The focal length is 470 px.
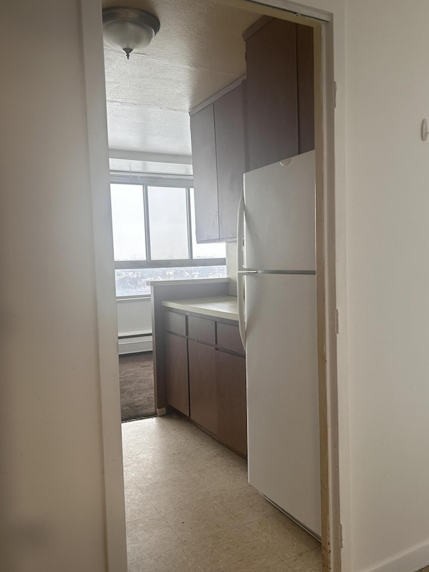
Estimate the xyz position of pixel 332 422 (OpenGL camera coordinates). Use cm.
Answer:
(43, -50, -171)

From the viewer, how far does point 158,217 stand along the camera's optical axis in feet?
22.1

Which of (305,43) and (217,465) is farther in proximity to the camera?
(217,465)

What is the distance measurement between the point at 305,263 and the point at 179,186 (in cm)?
518

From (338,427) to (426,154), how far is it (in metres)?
1.11

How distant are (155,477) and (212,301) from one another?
4.48ft

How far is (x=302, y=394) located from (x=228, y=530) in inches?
29.7

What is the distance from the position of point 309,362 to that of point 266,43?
5.07ft

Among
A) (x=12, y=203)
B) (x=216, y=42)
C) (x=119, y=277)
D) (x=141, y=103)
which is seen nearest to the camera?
(x=12, y=203)

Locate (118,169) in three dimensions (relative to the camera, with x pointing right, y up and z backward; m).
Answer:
(-1.26, 1.53, -6.19)

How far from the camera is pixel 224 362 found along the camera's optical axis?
115 inches

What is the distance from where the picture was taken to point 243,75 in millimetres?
3078

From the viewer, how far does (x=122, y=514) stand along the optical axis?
51.1 inches

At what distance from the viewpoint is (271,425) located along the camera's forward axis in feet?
7.37

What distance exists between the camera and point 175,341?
11.9 ft

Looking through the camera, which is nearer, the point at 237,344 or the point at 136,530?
the point at 136,530

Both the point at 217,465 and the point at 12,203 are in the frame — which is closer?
the point at 12,203

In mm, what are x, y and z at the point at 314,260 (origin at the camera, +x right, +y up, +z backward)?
(406, 105, -1906)

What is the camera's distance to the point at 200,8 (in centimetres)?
222

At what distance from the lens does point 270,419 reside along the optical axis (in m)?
2.25

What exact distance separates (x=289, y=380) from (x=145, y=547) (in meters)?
0.96

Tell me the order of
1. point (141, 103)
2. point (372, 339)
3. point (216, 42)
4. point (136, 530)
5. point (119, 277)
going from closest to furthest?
point (372, 339) → point (136, 530) → point (216, 42) → point (141, 103) → point (119, 277)

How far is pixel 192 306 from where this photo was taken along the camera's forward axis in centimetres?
327
